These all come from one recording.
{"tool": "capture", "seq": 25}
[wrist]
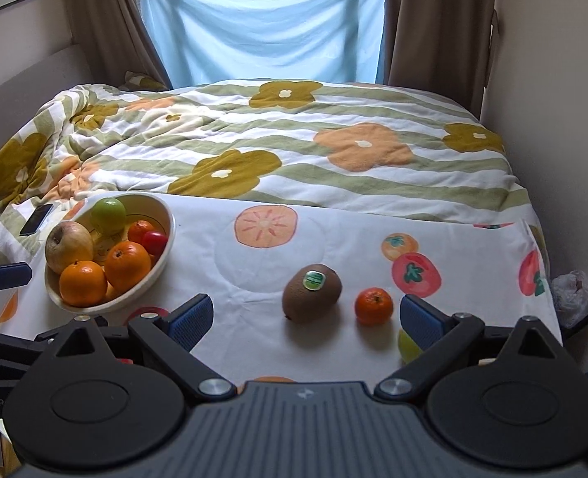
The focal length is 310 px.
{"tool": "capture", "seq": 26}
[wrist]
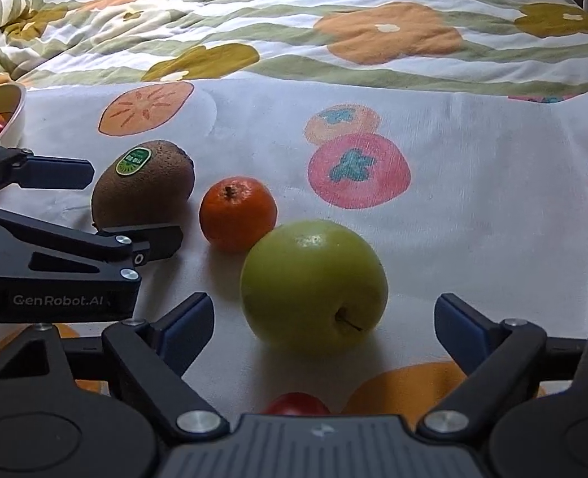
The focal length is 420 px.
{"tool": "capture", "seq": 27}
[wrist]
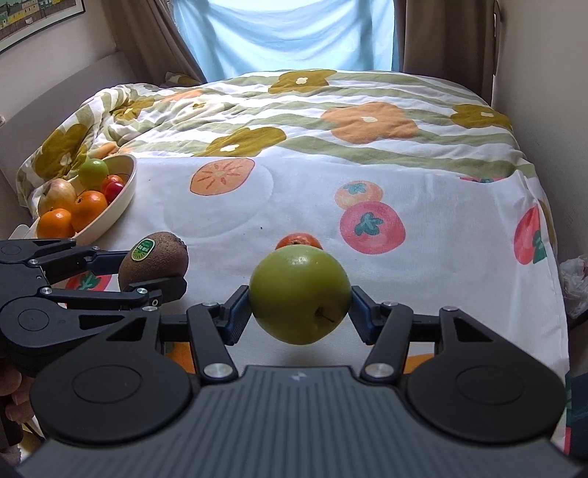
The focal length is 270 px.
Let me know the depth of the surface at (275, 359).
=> The surface at (275, 359) sits about 0.165 m away.
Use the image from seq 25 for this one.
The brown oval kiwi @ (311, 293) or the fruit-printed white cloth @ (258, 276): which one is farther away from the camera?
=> The fruit-printed white cloth is farther.
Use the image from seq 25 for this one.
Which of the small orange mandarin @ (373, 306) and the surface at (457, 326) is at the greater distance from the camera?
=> The small orange mandarin @ (373, 306) is the farther one.
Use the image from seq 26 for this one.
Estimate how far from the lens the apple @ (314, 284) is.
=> It's about 0.121 m away.
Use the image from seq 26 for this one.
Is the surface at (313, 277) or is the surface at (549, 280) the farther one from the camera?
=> The surface at (549, 280) is the more distant one.
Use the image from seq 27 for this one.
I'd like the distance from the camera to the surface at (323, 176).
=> 0.292 m, roughly.
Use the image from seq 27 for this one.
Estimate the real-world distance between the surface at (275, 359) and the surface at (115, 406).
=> The distance is about 0.139 m.
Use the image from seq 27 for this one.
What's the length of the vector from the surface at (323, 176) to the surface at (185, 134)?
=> Close to 0.772 m.
